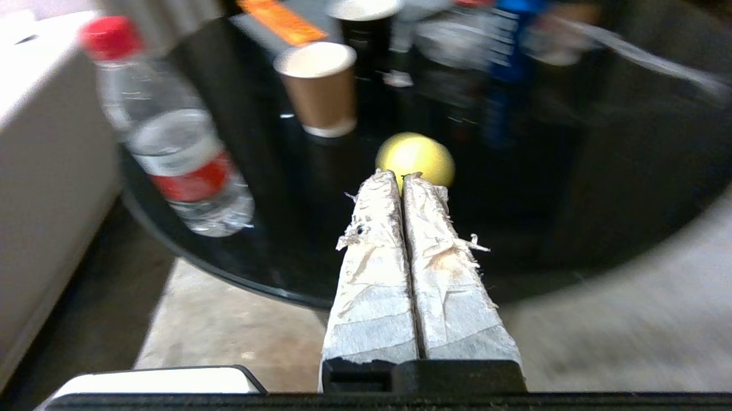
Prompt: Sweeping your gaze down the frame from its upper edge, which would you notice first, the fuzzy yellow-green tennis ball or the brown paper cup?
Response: The brown paper cup

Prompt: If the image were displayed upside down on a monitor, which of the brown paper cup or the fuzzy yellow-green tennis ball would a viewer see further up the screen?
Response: The fuzzy yellow-green tennis ball

